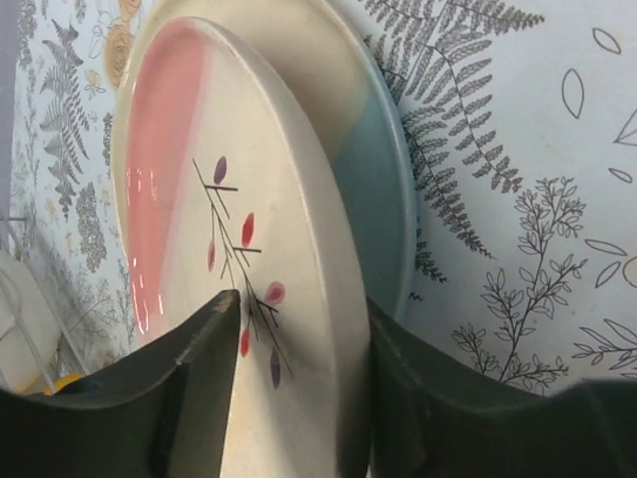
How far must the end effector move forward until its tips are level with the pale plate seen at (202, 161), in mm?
Estimated 63 millimeters.
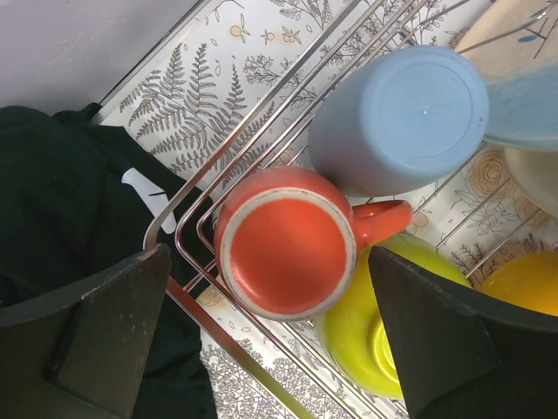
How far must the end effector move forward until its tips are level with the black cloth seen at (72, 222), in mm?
Estimated 34 millimeters.
